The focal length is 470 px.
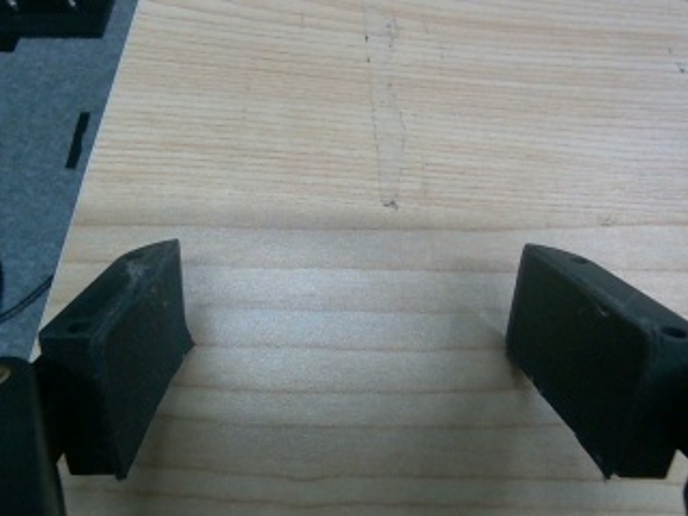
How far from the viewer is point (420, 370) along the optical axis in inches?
4.12

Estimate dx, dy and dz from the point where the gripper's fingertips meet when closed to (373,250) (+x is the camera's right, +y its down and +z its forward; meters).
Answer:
(0.007, -0.009, 0.004)

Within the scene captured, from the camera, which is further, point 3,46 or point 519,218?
point 3,46

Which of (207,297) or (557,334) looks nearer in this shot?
(557,334)

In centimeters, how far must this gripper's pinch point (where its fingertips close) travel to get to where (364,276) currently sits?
0.6

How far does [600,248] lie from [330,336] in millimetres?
73

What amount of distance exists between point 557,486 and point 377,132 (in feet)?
0.318

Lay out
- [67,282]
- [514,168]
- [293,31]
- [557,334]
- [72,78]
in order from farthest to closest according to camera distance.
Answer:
[72,78]
[293,31]
[514,168]
[67,282]
[557,334]

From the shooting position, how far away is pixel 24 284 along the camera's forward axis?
2.552ft

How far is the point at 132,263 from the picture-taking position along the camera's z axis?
3.15 inches

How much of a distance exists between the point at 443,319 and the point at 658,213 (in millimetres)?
67

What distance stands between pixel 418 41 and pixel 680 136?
0.270 feet

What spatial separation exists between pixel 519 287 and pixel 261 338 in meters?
0.055

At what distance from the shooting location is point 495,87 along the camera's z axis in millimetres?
148

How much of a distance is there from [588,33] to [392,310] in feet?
0.404

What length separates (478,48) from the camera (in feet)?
0.510

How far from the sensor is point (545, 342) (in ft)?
0.278

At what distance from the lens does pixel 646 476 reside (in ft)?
0.231

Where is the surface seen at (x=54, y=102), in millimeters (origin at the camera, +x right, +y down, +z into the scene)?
(-643, -347, 984)

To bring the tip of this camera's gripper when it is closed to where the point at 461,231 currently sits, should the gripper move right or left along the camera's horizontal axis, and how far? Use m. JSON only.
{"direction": "right", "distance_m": 0.030}

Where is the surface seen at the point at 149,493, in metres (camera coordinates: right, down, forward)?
(-0.038, 0.047, 0.089)

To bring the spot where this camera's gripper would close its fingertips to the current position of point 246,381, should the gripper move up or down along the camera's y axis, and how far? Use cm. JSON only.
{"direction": "down", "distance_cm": 1.9}

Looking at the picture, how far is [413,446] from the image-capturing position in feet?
0.319

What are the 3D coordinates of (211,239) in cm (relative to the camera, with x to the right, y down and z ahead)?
(-3.4, -0.5, 11.6)

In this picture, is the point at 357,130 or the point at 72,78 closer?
the point at 357,130

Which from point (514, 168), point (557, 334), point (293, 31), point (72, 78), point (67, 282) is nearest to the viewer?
point (557, 334)

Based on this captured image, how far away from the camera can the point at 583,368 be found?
0.076 metres
